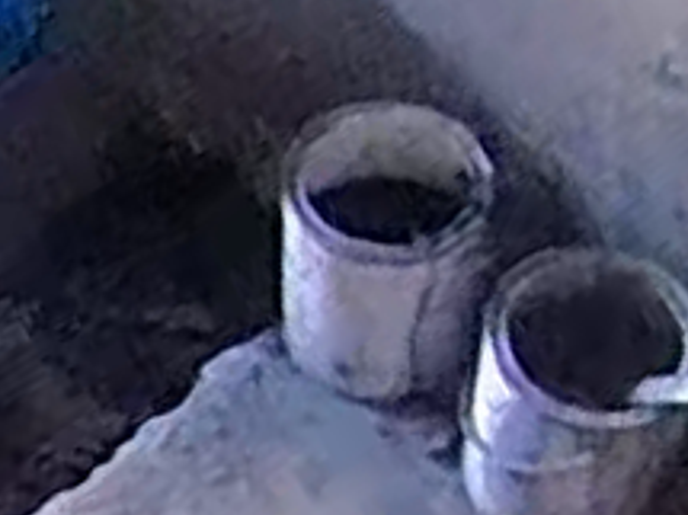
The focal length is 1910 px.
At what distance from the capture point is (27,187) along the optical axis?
6.416ft

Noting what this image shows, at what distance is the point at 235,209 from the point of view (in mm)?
2032

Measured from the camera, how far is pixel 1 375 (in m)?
1.984

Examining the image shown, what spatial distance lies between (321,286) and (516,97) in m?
0.296

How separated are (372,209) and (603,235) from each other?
0.721 feet

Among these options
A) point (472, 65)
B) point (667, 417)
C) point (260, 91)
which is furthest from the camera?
point (260, 91)

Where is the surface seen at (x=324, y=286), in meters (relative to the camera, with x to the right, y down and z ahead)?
(-0.016, 0.025, 1.648)

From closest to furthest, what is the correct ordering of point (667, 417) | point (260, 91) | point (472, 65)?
1. point (667, 417)
2. point (472, 65)
3. point (260, 91)

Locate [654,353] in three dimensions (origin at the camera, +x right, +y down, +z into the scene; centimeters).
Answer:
(24.6, 7.6, 151.4)

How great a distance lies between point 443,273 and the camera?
1.560 metres

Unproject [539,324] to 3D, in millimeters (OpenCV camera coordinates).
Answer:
(157, 54, 1535)

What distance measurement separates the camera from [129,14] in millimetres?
2090

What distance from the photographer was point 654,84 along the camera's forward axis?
165.2 centimetres

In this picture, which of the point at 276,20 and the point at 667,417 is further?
the point at 276,20

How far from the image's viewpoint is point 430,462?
1.691m

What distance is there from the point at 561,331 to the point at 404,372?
0.162m

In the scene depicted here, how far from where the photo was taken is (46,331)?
199.2 cm

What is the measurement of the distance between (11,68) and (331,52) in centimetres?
32.2

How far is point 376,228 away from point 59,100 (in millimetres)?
498

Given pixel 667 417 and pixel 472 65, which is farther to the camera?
pixel 472 65

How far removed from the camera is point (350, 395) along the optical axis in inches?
68.42

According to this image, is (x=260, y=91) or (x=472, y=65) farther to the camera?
(x=260, y=91)

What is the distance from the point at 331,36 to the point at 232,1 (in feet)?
0.400
